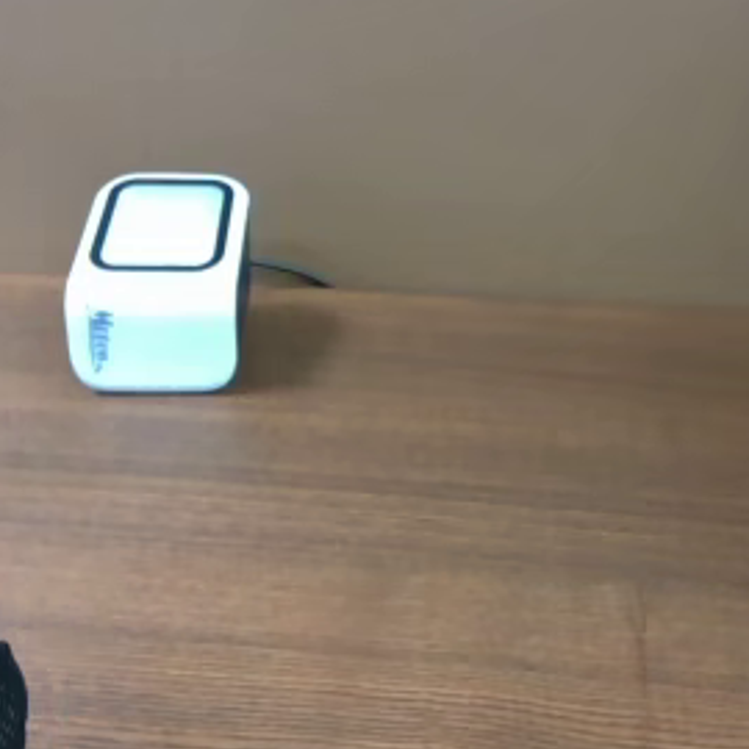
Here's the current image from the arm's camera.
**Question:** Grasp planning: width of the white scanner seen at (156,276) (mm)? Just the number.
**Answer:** 94

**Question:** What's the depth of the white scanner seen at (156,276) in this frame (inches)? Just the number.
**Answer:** 18.9

